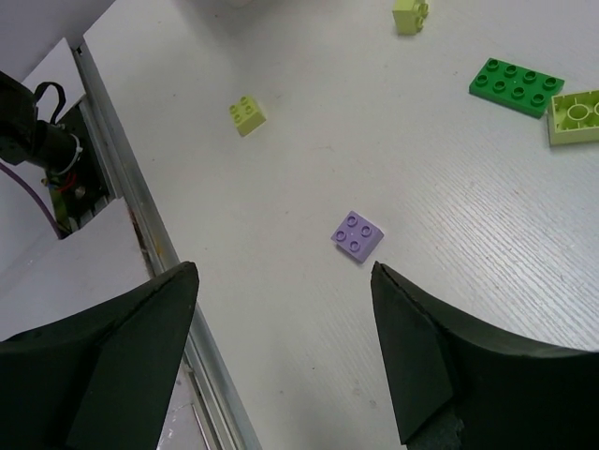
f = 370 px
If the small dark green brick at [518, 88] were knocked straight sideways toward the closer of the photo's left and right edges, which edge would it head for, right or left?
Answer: Right.
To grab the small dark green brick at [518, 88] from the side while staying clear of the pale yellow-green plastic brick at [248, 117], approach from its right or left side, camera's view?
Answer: Right.
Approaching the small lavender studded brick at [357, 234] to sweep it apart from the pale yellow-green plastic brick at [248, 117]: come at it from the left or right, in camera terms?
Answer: Left.
